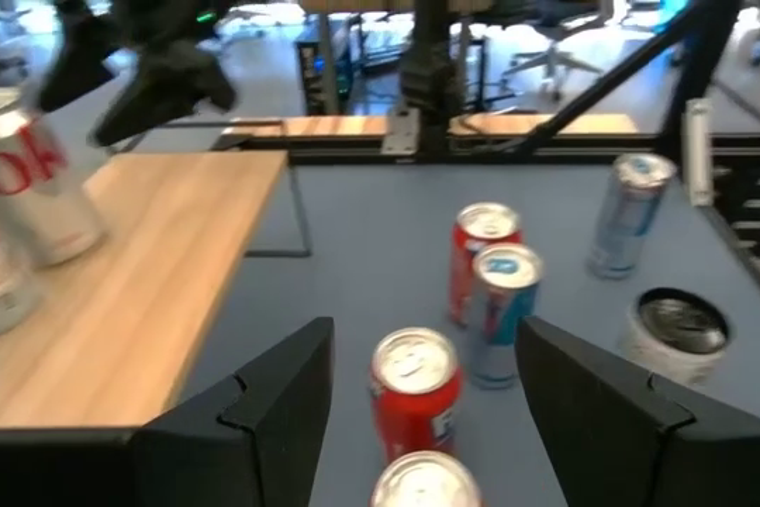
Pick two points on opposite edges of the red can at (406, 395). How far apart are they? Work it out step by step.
Real span ≈ 5.9 cm
Opposite edges: (372, 395), (459, 395)
Span in the image = 459 - 372 = 87 px
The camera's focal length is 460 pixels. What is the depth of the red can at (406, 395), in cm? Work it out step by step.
Distance from the camera = focal length · real span / span in the image = 460 · 5.9 / 87 = 31.2 cm
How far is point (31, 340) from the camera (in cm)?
30.2
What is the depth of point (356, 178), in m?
0.73
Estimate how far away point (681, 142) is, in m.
0.68
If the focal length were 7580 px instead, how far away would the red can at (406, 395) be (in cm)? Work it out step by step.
Distance from the camera = focal length · real span / span in the image = 7580 · 5.9 / 87 = 514.0 cm
